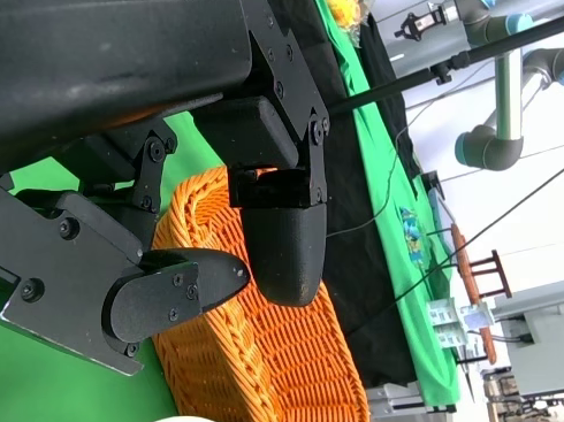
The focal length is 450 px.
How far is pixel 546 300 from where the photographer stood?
4.862 ft

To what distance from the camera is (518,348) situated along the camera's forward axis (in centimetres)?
139.0

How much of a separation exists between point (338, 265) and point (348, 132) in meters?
0.280

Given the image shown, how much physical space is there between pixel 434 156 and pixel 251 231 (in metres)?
1.905

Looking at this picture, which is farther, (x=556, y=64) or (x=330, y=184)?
(x=556, y=64)

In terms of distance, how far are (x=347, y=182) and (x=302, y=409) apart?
535 millimetres

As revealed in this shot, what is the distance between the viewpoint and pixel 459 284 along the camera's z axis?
1219 mm

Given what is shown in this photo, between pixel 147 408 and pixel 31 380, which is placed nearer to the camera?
pixel 31 380

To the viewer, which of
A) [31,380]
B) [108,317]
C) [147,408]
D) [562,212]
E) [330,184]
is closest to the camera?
[108,317]

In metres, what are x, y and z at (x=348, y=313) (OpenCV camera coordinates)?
(0.145, 0.225, 1.005)

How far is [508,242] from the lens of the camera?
1.986 metres

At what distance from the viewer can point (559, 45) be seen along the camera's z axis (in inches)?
61.21

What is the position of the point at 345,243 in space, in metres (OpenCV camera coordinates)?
(0.133, 0.067, 0.956)

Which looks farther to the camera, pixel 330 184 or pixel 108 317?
pixel 330 184

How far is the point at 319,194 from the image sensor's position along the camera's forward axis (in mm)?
142

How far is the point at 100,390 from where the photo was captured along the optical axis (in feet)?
0.970

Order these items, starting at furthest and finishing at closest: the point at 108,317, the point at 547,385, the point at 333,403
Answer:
the point at 547,385 > the point at 333,403 > the point at 108,317

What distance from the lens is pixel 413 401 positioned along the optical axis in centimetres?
108.5

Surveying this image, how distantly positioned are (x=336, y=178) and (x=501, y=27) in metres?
0.854

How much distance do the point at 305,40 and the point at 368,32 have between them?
44.7 centimetres

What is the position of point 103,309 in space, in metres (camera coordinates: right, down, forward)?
(-0.037, 0.020, 0.090)

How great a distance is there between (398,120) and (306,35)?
1.861 ft

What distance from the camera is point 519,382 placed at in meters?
1.279
